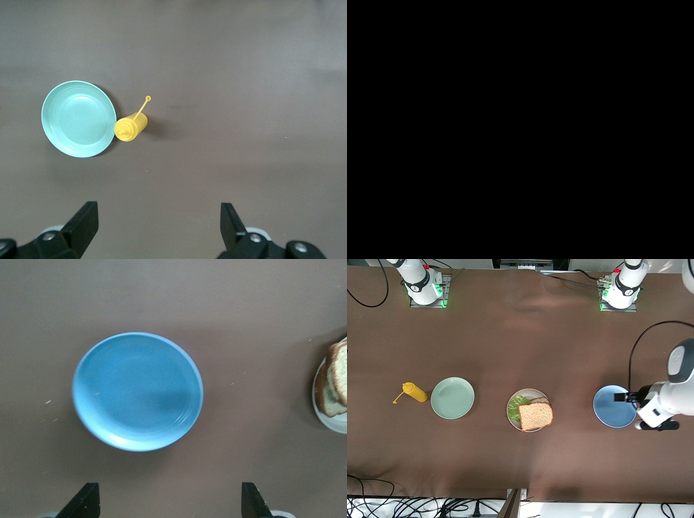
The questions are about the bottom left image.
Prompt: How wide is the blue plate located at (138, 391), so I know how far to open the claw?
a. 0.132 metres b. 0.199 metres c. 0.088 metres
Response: b

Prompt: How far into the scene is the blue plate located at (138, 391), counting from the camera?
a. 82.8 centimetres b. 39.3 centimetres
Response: b

